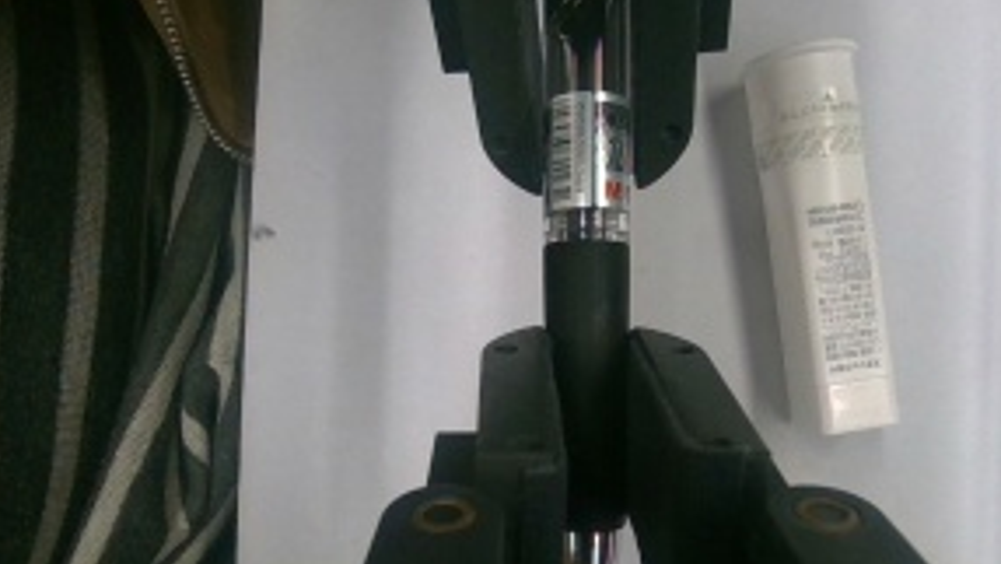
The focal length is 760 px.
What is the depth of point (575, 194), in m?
0.083
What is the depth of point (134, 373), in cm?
21.7
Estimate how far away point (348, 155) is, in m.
0.188
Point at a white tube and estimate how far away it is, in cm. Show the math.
Position in the image: (799, 78)
Endpoints: (798, 47), (843, 429)
Size in pixels = sqrt((843 - 798)**2 + (429 - 47)**2) = 385 px
Real size ~ 8.6 cm
Depth = focal length * real size / size in pixels = 760 * 8.6 / 385 = 17.0 cm
